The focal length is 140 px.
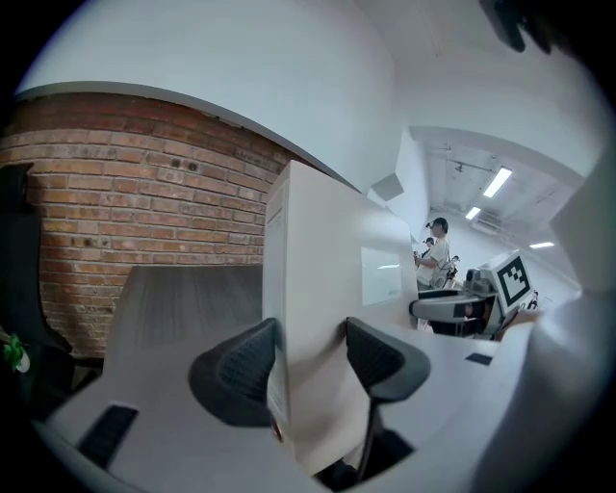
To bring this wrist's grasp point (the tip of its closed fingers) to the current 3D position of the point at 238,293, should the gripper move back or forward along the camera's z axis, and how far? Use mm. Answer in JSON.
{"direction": "forward", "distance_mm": 432}

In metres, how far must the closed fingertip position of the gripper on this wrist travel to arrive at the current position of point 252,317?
0.437

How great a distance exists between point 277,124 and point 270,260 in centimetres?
65.6

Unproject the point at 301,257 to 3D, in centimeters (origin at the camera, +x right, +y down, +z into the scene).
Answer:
(-0.5, 0.6, 9.2)

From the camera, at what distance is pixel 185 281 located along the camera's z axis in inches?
18.39

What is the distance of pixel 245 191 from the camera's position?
647mm

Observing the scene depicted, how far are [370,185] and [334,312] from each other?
115.7cm

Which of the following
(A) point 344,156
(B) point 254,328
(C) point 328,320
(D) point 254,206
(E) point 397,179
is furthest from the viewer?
(E) point 397,179

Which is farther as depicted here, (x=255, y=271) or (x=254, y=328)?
(x=255, y=271)

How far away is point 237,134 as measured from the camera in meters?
0.510

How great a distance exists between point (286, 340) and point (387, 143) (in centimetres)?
133.8

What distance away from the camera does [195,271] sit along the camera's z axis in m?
0.561

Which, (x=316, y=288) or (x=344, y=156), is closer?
(x=316, y=288)

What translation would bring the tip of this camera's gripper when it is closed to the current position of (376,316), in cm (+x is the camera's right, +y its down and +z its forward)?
(5.1, 0.6, 0.2)

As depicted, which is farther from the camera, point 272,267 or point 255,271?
point 255,271

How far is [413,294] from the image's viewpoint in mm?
148

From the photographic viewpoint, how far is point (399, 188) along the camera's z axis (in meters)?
1.093

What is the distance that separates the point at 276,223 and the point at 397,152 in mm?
1221

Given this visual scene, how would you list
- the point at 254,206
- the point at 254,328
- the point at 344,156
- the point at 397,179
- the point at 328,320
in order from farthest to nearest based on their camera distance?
the point at 397,179 → the point at 344,156 → the point at 254,206 → the point at 328,320 → the point at 254,328

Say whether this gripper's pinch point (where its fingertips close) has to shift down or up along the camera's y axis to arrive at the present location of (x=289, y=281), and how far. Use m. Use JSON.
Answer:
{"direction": "up", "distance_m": 0.033}

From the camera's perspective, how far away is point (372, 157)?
98.2 centimetres

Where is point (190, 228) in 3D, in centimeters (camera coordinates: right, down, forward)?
(-52.6, -8.6, 53.5)

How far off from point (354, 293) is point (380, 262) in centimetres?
4.0

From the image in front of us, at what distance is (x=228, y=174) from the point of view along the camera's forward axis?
0.565 m

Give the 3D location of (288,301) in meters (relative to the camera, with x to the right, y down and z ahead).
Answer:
(-0.012, 0.032, 0.082)

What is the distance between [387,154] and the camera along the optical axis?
90.5 cm

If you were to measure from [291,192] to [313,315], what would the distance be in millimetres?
83
